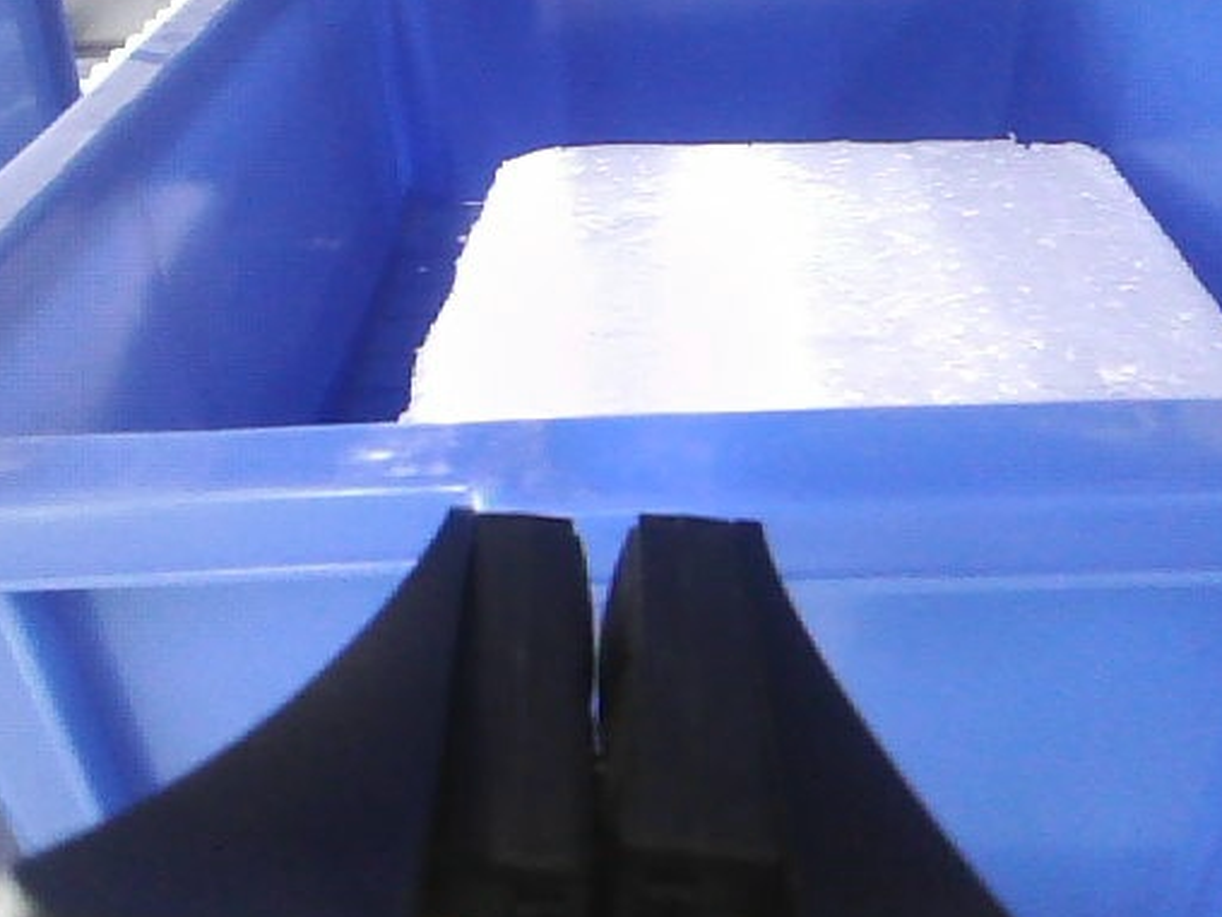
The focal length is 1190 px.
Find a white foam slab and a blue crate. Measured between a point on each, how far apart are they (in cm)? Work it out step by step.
White foam slab: pixel (835, 273), depth ≈ 38.9 cm
Blue crate: pixel (549, 465), depth ≈ 15.4 cm
Difference across the image ≈ 9.8 cm
Depth difference = 38.9 - 15.4 = 23.5 cm
Distance = sqrt(difference across the image^2 + depth difference^2) = sqrt(9.8^2 + 23.5^2) = 25.5 cm
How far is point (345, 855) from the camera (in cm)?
6.3
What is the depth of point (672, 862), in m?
0.071
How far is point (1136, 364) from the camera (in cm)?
33.1
